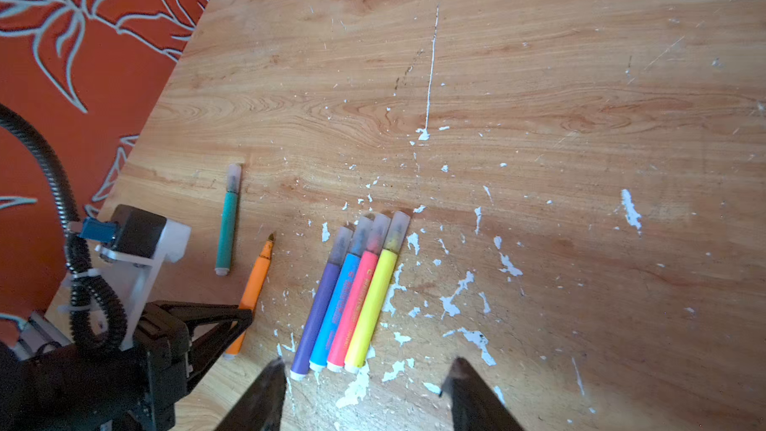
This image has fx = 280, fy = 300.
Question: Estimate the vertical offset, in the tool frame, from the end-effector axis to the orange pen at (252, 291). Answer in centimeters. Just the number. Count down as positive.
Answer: 11.9

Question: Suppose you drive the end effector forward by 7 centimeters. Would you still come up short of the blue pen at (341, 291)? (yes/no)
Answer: yes

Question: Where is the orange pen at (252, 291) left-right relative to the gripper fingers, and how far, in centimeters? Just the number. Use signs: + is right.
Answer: -12.0

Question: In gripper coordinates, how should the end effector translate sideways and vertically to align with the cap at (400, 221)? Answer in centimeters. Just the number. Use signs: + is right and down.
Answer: (3.3, 3.5)

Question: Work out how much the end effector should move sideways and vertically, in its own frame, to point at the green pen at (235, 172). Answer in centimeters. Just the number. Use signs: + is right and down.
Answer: (-17.3, 3.8)

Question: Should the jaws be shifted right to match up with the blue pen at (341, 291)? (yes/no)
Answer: no

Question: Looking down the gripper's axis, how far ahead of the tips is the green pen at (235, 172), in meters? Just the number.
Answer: 0.302

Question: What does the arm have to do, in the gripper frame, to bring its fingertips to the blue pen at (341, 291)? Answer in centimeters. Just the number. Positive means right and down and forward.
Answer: (-2.1, 8.8, 13.8)

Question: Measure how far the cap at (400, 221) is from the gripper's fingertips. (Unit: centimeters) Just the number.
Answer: 17.2

